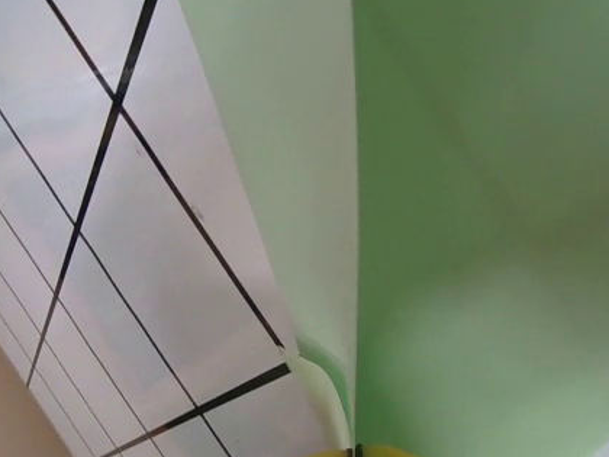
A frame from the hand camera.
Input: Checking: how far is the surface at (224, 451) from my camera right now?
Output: Around 25.9 cm.
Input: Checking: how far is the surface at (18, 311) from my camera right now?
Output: Around 45.2 cm.
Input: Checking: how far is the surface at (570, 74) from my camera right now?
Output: Around 8.2 cm.
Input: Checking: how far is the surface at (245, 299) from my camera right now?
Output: Around 18.3 cm.
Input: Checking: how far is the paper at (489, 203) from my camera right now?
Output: Around 10.0 cm.
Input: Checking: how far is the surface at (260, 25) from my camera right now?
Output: Around 12.7 cm.
